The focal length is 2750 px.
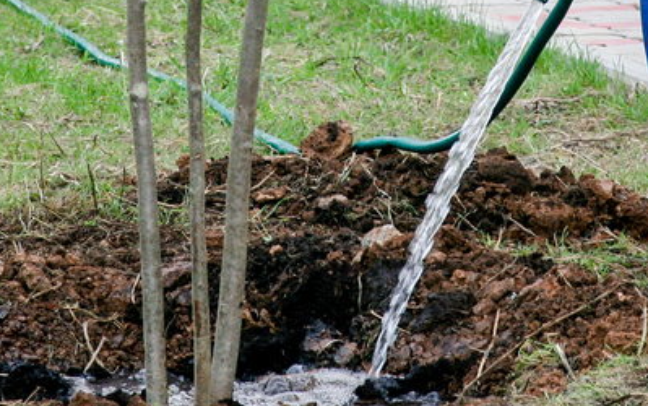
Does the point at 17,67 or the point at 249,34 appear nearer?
the point at 249,34

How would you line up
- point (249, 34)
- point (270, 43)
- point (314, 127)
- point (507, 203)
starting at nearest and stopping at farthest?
point (249, 34) < point (507, 203) < point (314, 127) < point (270, 43)

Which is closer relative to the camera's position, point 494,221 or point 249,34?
point 249,34

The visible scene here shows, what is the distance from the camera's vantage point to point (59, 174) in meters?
7.92

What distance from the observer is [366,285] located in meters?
6.75

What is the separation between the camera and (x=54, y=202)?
758 cm

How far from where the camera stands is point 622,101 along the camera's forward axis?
30.2 feet

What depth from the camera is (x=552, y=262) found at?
22.1 ft

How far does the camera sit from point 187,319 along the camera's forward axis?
652 centimetres

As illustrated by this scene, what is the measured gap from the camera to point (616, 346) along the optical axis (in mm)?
5653

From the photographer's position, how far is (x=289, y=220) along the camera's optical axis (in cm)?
744

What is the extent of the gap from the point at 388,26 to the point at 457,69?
0.93 m

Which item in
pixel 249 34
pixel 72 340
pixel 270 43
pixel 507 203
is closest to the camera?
pixel 249 34

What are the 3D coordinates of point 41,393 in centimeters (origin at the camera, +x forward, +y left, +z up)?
(597, 61, -42)

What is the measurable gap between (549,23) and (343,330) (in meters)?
0.96

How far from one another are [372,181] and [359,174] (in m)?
0.09

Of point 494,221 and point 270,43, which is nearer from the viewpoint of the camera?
point 494,221

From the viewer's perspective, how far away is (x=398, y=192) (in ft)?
24.9

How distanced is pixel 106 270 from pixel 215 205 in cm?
85

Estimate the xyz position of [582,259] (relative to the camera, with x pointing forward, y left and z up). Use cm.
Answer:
(703, -66, -14)

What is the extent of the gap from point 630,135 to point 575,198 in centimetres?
145

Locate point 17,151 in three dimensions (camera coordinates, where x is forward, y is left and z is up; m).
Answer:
(8.41, 0.94, 0.16)

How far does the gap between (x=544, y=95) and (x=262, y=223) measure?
2.32 m
